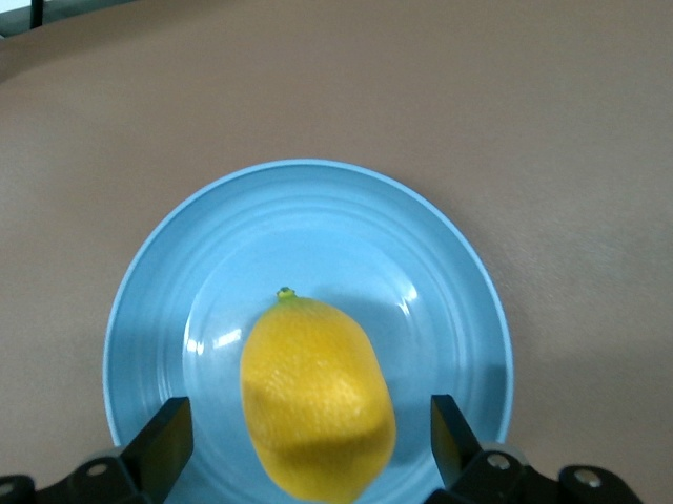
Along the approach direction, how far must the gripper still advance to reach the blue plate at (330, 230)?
5.9 centimeters.
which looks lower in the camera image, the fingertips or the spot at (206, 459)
The spot at (206, 459).
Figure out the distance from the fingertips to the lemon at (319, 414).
1.4 centimeters.
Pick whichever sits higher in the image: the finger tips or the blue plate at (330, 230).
The blue plate at (330, 230).
